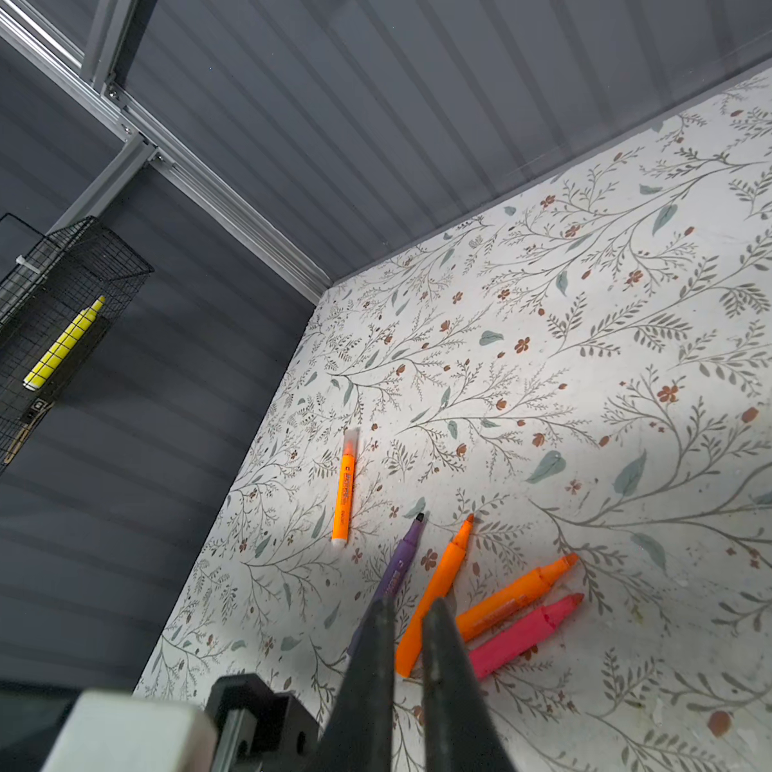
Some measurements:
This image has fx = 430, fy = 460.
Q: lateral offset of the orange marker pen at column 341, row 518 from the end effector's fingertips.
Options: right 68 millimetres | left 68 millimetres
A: left 68 millimetres
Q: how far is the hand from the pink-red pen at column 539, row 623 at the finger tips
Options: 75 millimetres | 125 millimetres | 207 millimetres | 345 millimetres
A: 207 millimetres
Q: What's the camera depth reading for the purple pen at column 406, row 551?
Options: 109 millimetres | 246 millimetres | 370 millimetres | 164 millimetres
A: 370 millimetres
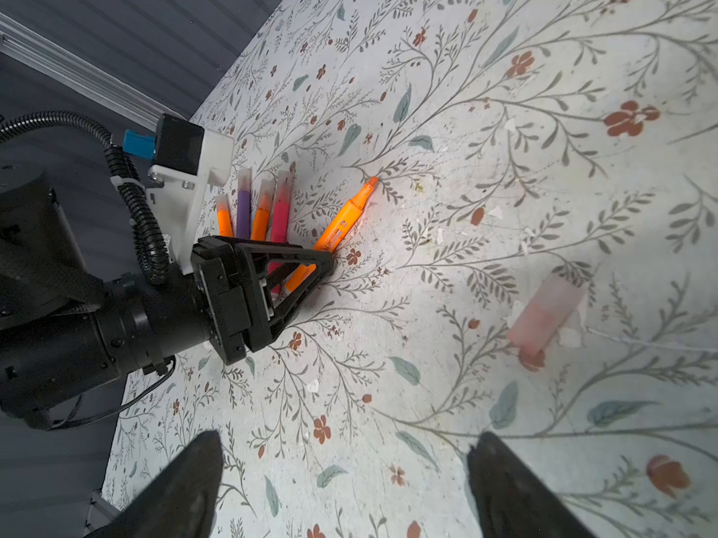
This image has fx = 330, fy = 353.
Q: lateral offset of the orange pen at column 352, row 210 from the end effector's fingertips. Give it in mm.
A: Right 7 millimetres.
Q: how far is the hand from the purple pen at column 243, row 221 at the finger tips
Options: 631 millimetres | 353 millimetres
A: 353 millimetres
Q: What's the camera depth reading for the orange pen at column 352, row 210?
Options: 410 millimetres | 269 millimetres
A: 269 millimetres
